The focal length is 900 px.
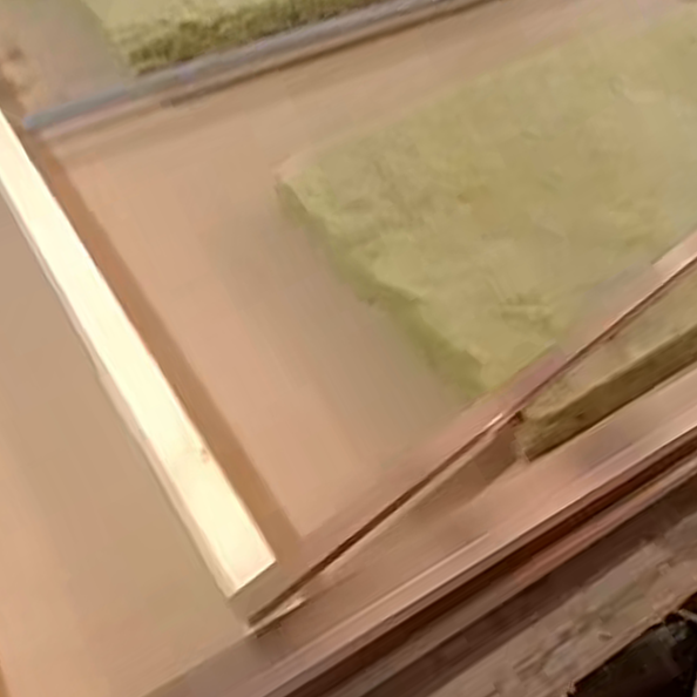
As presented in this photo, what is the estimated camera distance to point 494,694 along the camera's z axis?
0.53m

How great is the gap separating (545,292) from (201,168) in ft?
1.08

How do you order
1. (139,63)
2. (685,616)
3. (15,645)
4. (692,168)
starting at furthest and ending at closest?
(685,616), (139,63), (692,168), (15,645)

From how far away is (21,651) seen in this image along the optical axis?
494mm

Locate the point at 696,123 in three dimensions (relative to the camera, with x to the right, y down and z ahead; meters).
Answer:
(0.276, -0.179, 0.683)

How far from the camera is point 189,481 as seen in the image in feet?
1.63

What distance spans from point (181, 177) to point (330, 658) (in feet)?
1.33

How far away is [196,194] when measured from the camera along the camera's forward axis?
0.73 m

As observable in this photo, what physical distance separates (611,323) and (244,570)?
0.26m

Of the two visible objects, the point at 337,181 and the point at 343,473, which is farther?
the point at 337,181

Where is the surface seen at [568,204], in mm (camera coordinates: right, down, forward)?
(156, -102, 620)

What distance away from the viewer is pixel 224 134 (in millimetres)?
776

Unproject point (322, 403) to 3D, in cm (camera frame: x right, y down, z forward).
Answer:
(-1.5, 3.4, 57.4)

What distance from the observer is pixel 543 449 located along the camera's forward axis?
1.741ft

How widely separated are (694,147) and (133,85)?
1.589 feet

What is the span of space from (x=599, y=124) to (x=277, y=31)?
343mm

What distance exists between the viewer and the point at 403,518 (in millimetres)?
516

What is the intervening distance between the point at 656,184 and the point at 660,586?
0.28 meters

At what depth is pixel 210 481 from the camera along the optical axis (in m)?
0.50

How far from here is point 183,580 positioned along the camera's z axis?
525mm

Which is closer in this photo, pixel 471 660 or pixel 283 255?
pixel 471 660

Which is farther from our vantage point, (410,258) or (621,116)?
(621,116)

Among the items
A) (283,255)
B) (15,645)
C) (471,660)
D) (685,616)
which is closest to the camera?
(15,645)
